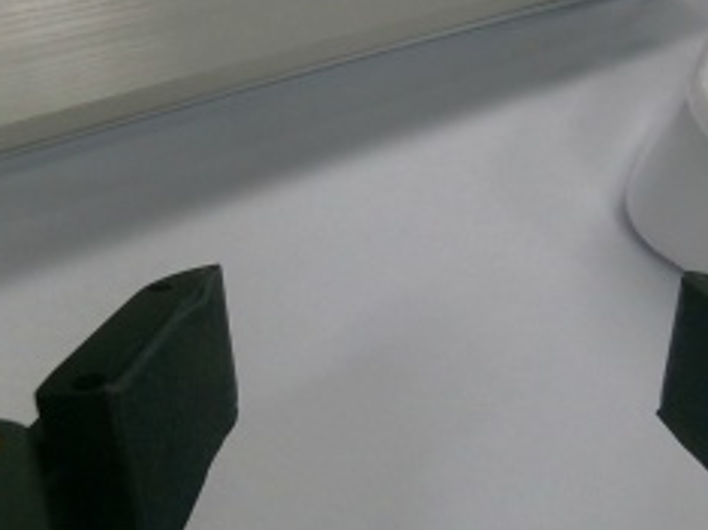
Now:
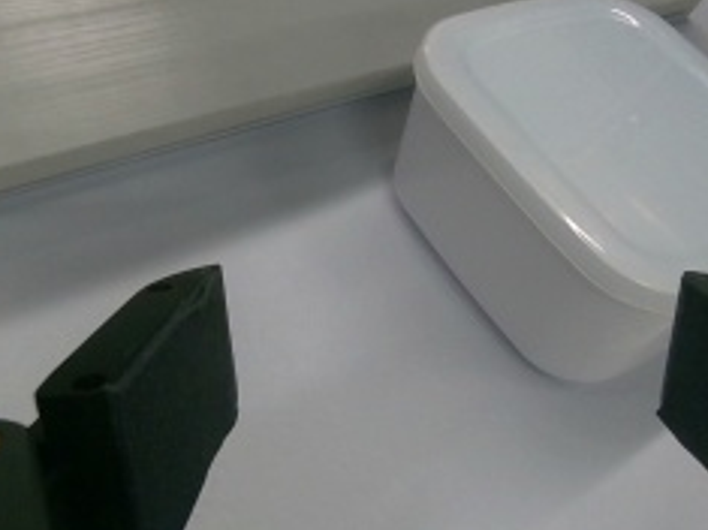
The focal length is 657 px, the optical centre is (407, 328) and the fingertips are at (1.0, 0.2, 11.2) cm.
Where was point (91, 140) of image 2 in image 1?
[19, 117]
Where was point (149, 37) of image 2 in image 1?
[85, 6]
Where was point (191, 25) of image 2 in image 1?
out of view
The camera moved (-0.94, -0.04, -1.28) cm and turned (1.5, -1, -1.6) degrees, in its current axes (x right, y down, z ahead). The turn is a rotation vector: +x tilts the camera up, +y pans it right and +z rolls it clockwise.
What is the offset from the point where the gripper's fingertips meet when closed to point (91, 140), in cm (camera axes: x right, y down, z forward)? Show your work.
Same point in image 1: (19, 117)
Lens distortion: small
Corrected for the turn = (19, 117) rotated by (-1.5, 1, 1.6) degrees = (43, 127)
Parallax in x = 43 - 91 = -48 px
Pixels from centre = 43 - 407 = -364 px
Depth = (focal length * move right - pixels from centre * move ahead) / parallax = (657 * (-0.94) - (-364) * (-1.28)) / (-48) = (-617.58 - 465.92) / (-48) = -1083.5 / (-48) = 22.6 cm
Right of the camera = (x - centre x) * depth / focal length = (91 - 407) * 22.6 / 657 = -10.9 cm
Down from the camera = (y - centre y) * depth / focal length = (140 - 328) * 22.6 / 657 = -6.5 cm
From the fingertips = (right, down, depth) - fingertips = (-10.9, -6.5, 22.6) - (1.0, 0.2, 11.2) = (-11.9, -6.7, 11.4) cm
Between the fingers? no
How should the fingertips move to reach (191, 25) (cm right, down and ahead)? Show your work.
Same point in image 1: out of view, so can't triangulate
Depth: about 25.8 cm
Right of the camera: about -8.6 cm
Down from the camera: about -12.0 cm
From the fingertips = (right, down, depth) - fingertips = (-8.6, -12.0, 25.8) - (1.0, 0.2, 11.2) = (-9.6, -12.2, 14.6) cm
Between the fingers? no
